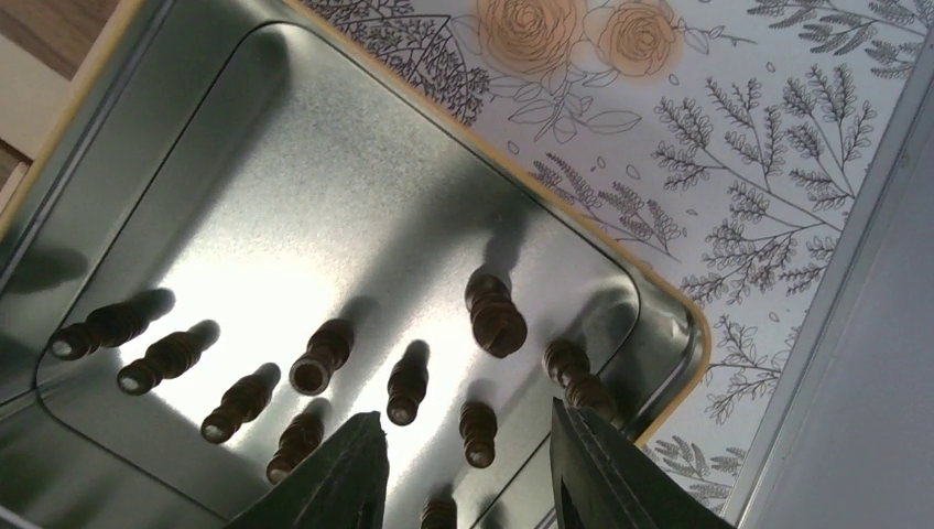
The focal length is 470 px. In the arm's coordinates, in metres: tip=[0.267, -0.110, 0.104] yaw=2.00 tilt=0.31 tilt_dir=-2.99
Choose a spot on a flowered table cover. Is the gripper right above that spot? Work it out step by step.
Flowered table cover: pixel (692, 112)
Going straight down, the gripper lands at: (460, 322)
Error right in the image ≈ 0.090 m
Error up in the image ≈ 0.079 m
Image right, in the arm's axes = (cos(yaw), sin(yaw)) = (cos(2.00), sin(2.00)) = (-0.416, 0.909)
Image up, in the arm's axes = (-sin(yaw), cos(yaw)) = (-0.909, -0.416)
Move = error right × image right + error up × image up = 0.090 × (-0.416, 0.909) + 0.079 × (-0.909, -0.416) = (-0.109, 0.049) m
Goal = tip + move = (0.267, -0.110) + (-0.109, 0.049) = (0.158, -0.061) m
Distance to move = √((-0.109)² + 0.049²) = 0.120 m
Lined up (within 0.02 m)? 0.120 ≥ 0.02, so no
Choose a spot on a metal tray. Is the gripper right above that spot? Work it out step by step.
Metal tray: pixel (328, 206)
Going straight down, the gripper lands at: (460, 322)
Error right in the image ≈ -0.049 m
Error up in the image ≈ 0.045 m
Image right, in the arm's axes = (cos(yaw), sin(yaw)) = (cos(2.00), sin(2.00)) = (-0.416, 0.909)
Image up, in the arm's axes = (-sin(yaw), cos(yaw)) = (-0.909, -0.416)
Move = error right × image right + error up × image up = -0.049 × (-0.416, 0.909) + 0.045 × (-0.909, -0.416) = (-0.021, -0.063) m
Goal = tip + move = (0.267, -0.110) + (-0.021, -0.063) = (0.246, -0.173) m
Distance to move = √((-0.021)² + (-0.063)²) = 0.066 m
Lined up (within 0.02 m)? 0.066 ≥ 0.02, so no
